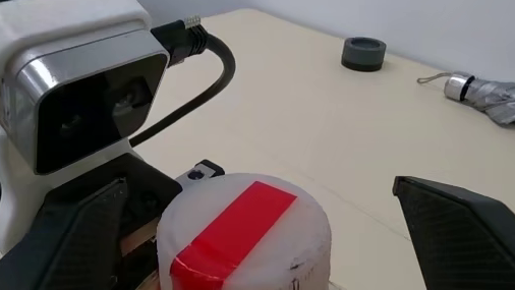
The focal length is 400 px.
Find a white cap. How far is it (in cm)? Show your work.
Pixel: (243, 238)
Opposite edges: (159, 263), (329, 263)
Size in the image = 329 - 159 = 170 px
Real size: about 3.8 cm
Distance = focal length * real size / size in the image = 400 * 3.8 / 170 = 8.9 cm
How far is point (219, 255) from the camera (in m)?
0.084
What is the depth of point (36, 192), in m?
0.139
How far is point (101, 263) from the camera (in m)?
0.082
